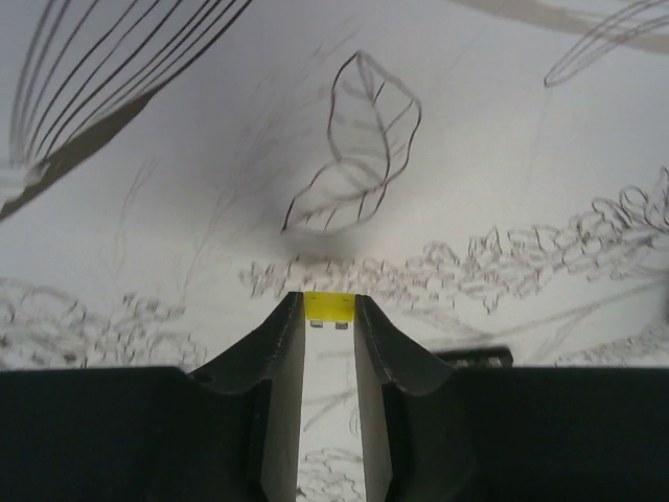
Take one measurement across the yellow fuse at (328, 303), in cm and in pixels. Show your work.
True size ≈ 1.0 cm
Endpoints: (328, 321), (329, 293)
Apparent size = √((329 − 328)² + (321 − 293)²) = 28 px
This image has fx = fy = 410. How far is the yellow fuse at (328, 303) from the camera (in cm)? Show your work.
Depth = focal length × true size ÷ apparent size = 410 × 1.0 ÷ 28 = 14.6 cm
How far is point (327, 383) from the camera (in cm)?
21.4
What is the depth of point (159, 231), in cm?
15.2
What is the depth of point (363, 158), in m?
0.134
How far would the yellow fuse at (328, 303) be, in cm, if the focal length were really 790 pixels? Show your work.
Depth = focal length × true size ÷ apparent size = 790 × 1.0 ÷ 28 = 28.2 cm
